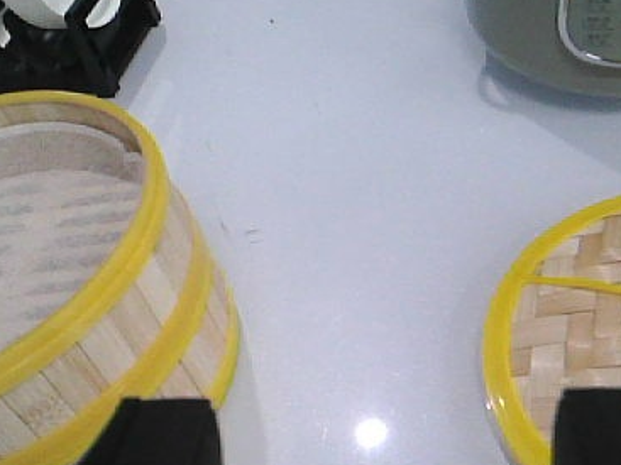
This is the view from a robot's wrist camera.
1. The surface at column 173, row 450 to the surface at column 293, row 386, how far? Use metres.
about 0.368m
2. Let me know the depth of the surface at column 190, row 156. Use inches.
about 24.6in
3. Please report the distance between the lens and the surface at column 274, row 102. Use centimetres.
about 64.7cm
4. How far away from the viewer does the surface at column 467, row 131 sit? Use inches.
about 22.4in
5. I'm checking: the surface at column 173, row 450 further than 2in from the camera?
yes
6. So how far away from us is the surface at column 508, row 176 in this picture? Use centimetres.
about 53.0cm
